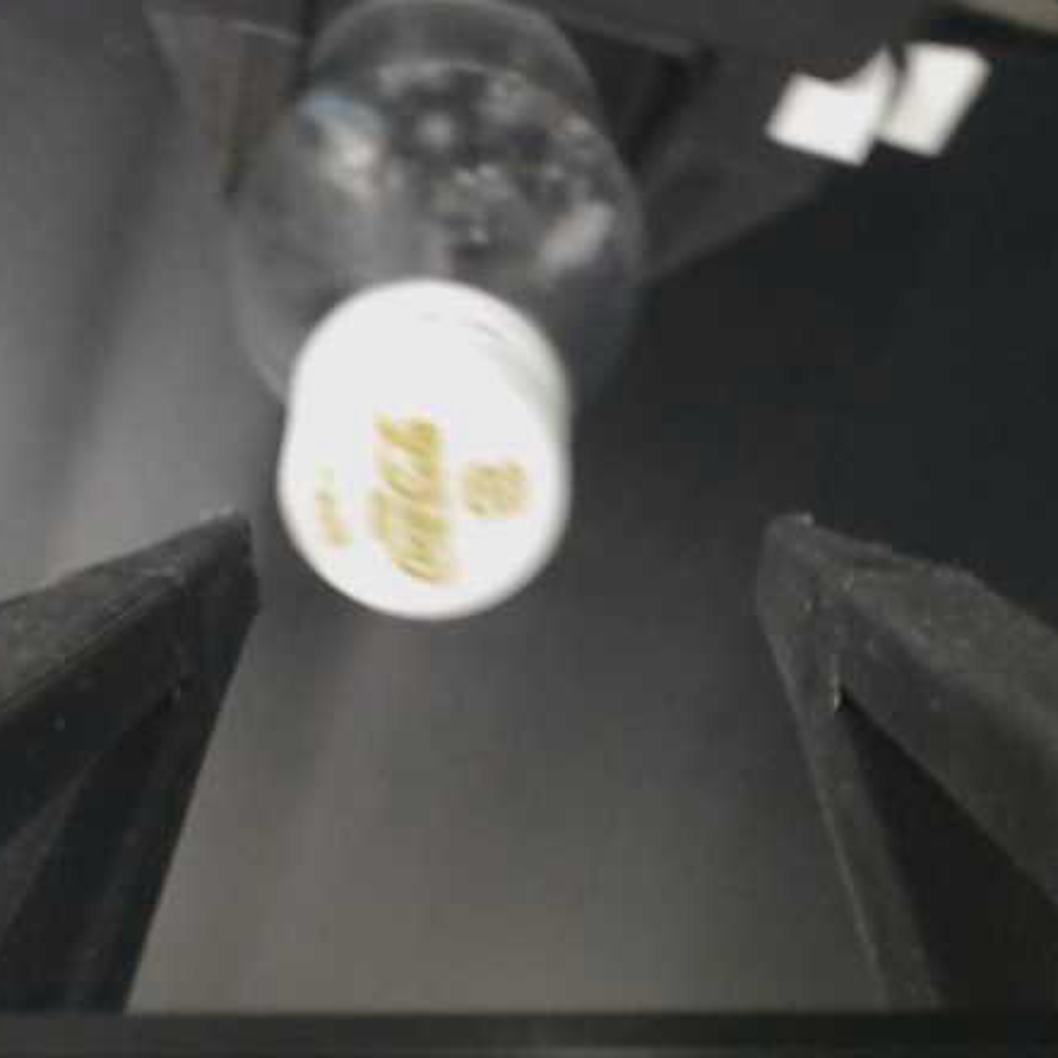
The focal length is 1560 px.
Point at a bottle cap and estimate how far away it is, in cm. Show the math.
Location: (424, 470)
Edge pixels: (424, 280), (424, 616)
Span in pixels = 616 - 280 = 336 px
Real span ~ 3.9 cm
Distance from the camera = focal length * real span / span in pixels = 1560 * 3.9 / 336 = 18.1 cm
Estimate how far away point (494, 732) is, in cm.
40.9
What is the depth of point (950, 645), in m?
0.11
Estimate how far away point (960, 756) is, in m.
0.10
